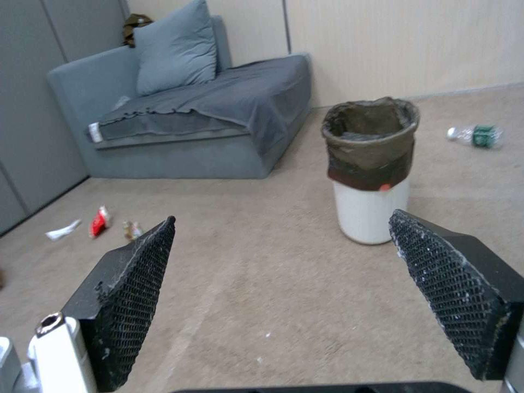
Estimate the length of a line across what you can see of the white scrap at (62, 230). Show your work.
Physical span ≈ 14.1 cm
Edges: (48, 237), (79, 224)
Apparent span = √((79 - 48)² + (237 - 224)²) = 34 px
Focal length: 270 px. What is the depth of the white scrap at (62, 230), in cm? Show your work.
Distance = focal length · physical span / apparent span = 270 · 14.1 / 34 = 112.0 cm
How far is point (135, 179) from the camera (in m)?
1.484
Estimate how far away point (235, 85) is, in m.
1.284
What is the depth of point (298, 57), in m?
1.476
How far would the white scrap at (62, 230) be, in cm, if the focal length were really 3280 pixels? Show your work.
Distance = focal length · physical span / apparent span = 3280 · 14.1 / 34 = 1360.2 cm
